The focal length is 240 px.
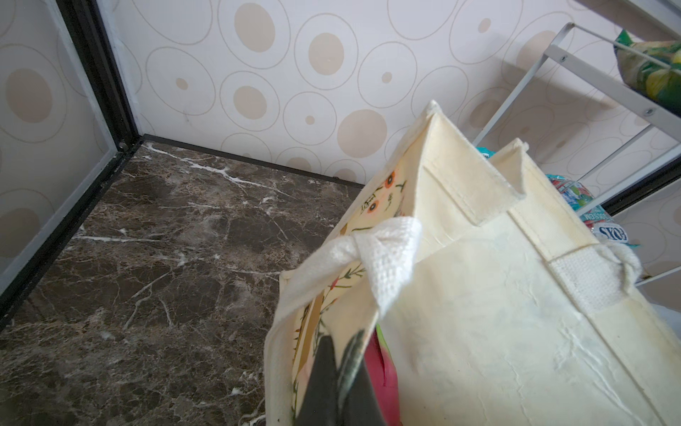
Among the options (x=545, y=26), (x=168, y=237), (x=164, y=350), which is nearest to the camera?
(x=164, y=350)

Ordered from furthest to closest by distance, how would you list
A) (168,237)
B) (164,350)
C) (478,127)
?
1. (478,127)
2. (168,237)
3. (164,350)

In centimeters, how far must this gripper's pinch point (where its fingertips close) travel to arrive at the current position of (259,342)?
24.8

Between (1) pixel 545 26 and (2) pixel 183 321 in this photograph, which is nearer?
(2) pixel 183 321

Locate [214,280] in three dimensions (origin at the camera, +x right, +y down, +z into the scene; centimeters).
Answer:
(-16.9, 8.5, 32.5)

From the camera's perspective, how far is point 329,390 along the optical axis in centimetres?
6.5

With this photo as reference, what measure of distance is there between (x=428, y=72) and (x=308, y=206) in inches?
12.17

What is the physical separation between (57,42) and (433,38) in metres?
0.528

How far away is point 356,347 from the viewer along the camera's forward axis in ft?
0.229

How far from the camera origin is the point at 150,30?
34.9 cm

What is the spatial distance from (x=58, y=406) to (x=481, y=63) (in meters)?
0.678

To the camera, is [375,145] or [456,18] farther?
[375,145]

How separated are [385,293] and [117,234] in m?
0.398

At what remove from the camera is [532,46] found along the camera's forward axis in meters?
0.394

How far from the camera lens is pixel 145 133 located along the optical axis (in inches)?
18.11

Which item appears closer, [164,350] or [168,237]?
[164,350]

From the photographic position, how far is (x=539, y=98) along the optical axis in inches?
18.17

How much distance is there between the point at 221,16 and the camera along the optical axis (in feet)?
1.124

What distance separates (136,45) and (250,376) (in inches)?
18.54

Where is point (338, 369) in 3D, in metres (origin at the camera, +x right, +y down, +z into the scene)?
(0.000, 0.043, 0.070)

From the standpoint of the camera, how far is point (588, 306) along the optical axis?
0.546 feet

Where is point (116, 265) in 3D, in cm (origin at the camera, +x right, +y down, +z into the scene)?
(-27.8, 6.0, 29.8)

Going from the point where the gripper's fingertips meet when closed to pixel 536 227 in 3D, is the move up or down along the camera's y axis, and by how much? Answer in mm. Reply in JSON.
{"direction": "up", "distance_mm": 42}

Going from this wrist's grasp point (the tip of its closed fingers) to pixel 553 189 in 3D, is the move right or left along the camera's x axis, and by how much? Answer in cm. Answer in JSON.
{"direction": "right", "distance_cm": 15.1}

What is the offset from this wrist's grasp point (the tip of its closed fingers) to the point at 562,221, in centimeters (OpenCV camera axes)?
(15.8, -4.6, 7.2)

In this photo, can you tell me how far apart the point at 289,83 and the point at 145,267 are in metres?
0.340

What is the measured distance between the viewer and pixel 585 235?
0.162m
